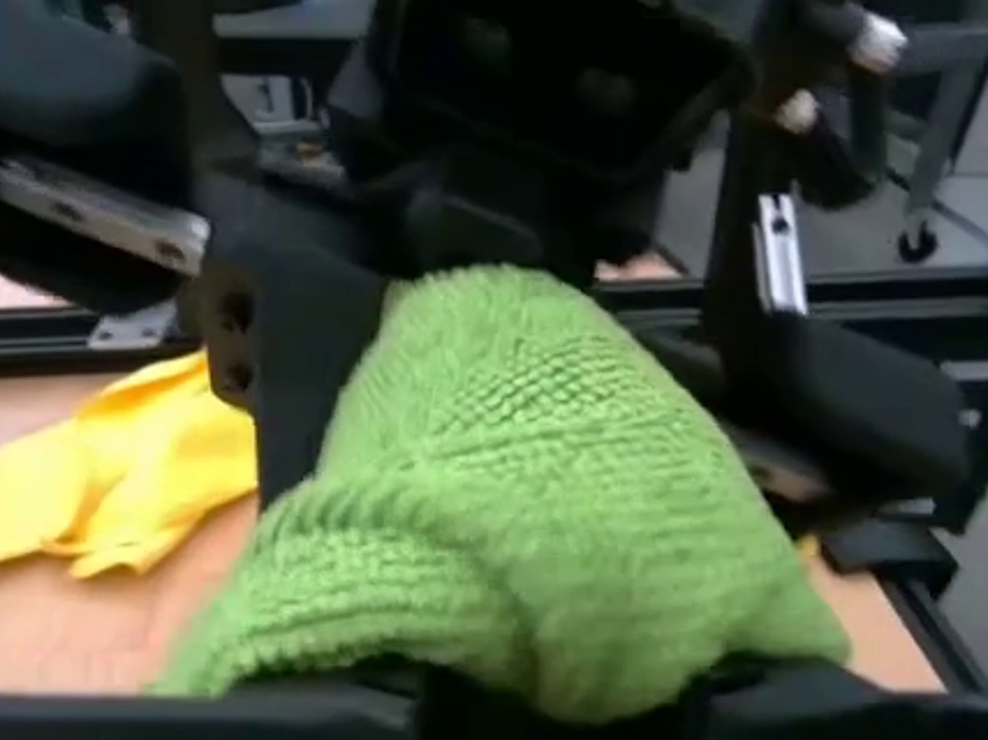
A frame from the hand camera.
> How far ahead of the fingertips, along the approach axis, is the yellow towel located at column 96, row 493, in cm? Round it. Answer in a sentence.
The gripper's remaining advance to be level with the yellow towel located at column 96, row 493 is 26 cm.
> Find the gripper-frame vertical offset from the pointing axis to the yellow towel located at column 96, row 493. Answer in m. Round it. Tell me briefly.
Move 0.11 m down.
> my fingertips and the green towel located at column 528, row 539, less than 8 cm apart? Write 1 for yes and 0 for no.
1
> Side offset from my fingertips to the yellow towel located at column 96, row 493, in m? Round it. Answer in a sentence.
The left/right gap between the gripper fingers and the yellow towel located at column 96, row 493 measures 0.19 m left.
